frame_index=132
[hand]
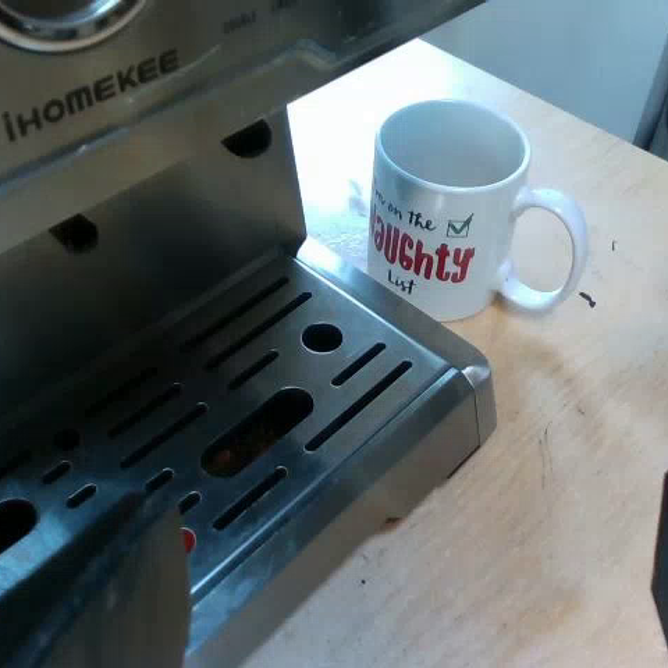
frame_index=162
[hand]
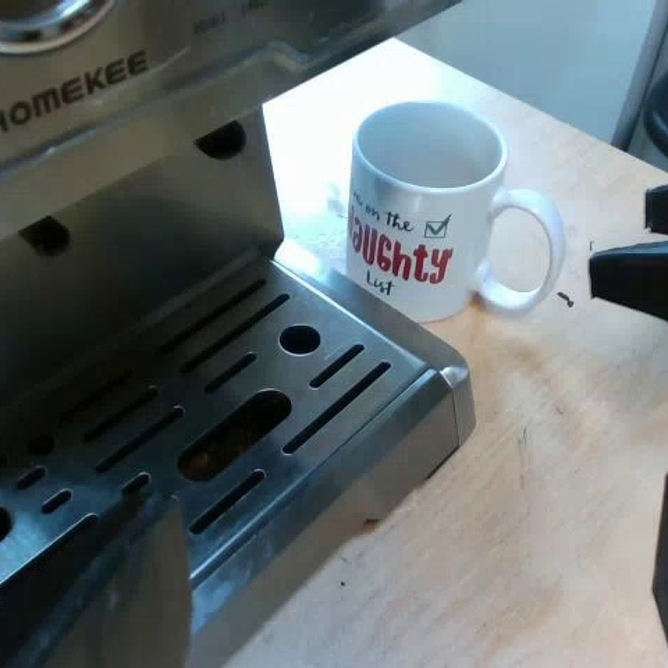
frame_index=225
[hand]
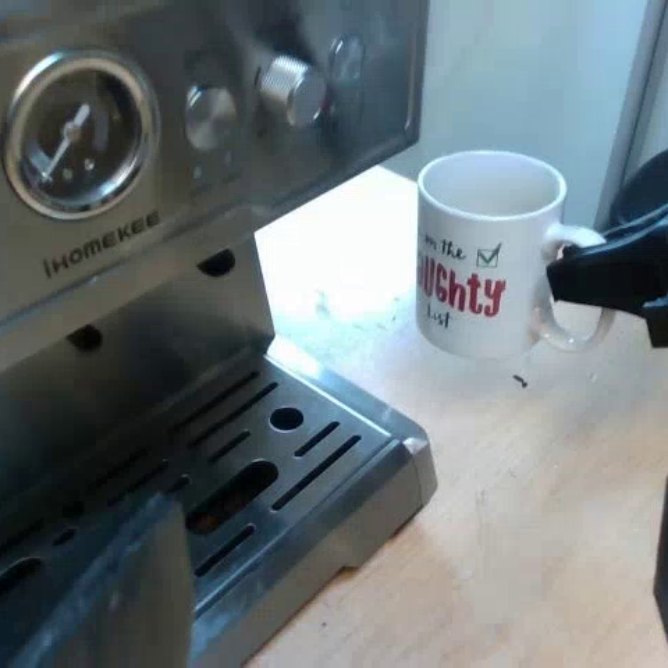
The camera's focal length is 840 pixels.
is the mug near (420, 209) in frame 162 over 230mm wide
Nope.

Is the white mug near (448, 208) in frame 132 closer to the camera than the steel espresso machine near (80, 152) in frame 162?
Nope.

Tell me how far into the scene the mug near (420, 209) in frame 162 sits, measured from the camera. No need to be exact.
412mm.

